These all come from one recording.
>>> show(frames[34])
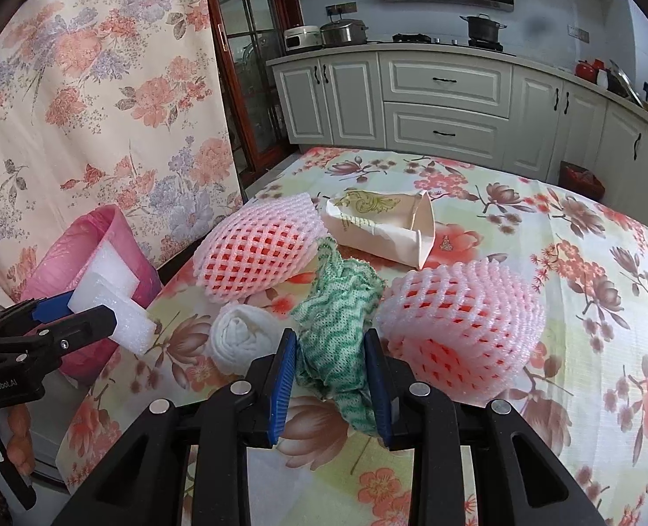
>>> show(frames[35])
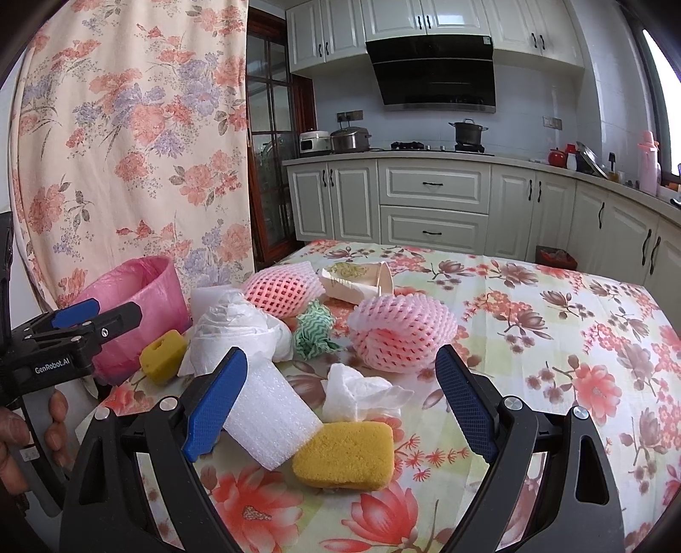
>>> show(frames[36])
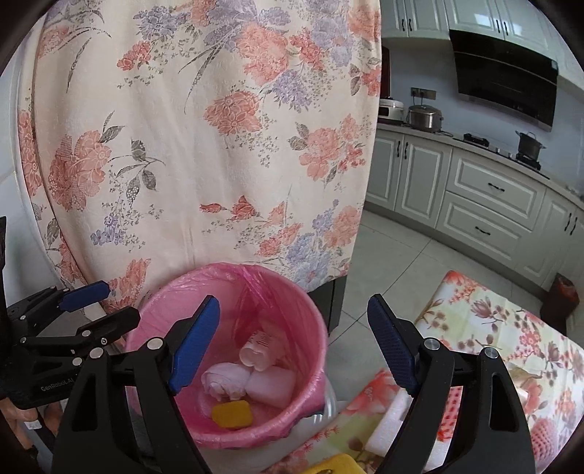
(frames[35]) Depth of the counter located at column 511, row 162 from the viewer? ~118.7 cm
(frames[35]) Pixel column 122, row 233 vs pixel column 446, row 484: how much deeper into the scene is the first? ~30.4 cm
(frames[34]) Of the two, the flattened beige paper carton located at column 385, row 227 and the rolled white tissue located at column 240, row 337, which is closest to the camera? The rolled white tissue
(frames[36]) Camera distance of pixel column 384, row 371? ~23.9 cm
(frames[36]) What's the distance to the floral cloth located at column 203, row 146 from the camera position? ~28.4 cm
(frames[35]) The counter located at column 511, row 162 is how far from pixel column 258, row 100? ~194.8 cm
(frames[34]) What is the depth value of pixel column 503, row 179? ~30.1 cm
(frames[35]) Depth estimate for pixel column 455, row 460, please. ~15.3 cm
